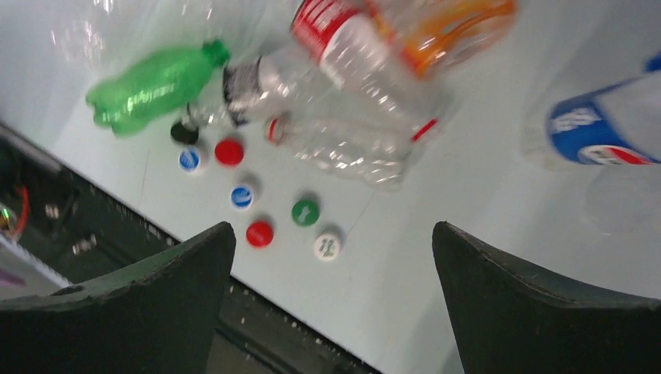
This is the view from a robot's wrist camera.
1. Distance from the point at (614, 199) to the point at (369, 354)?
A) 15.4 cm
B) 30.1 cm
B
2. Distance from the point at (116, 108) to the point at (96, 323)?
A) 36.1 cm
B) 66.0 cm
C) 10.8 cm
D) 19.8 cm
A
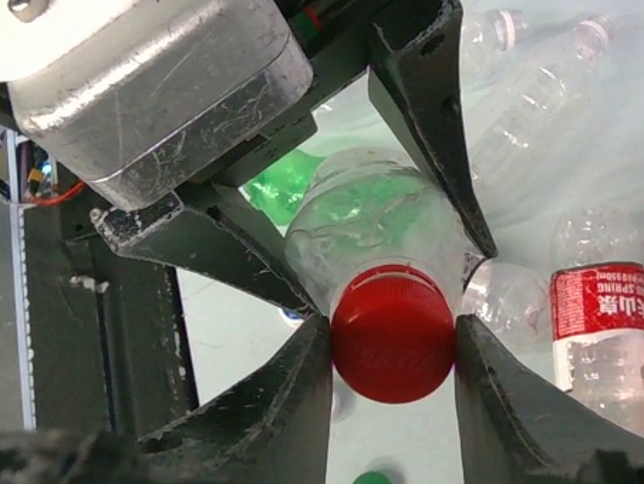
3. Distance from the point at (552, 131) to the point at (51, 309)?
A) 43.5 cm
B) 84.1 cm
A
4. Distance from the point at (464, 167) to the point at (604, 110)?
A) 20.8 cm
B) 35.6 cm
B
